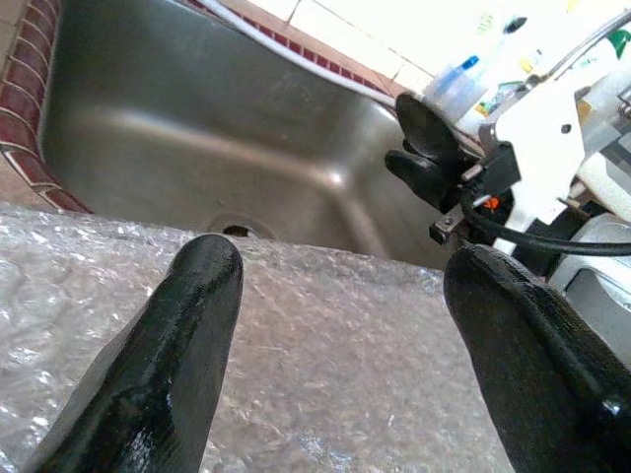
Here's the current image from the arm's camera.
Operator: distance camera point <611, 65>
Robot: The distance from the camera to point <611, 65> is 627mm.
Operator: What is the distance between the camera and point <513, 409>?
Robot: The camera is separated from point <513, 409> by 74mm.
Operator: What is the distance between the camera and point <16, 325>?
Robot: From the viewpoint of this photo, point <16, 325> is 97mm away.
Operator: Let me know the depth of point <514, 200>.
Robot: Point <514, 200> sits 218mm from the camera.
Operator: From where this photo was taken, how far away is point <534, 212>?
Robot: From where the picture was taken, point <534, 212> is about 221mm away.
Operator: Okay, point <282, 173> versus point <235, 298>: which one's closer to the camera?
Robot: Out of point <282, 173> and point <235, 298>, closest to the camera is point <235, 298>.
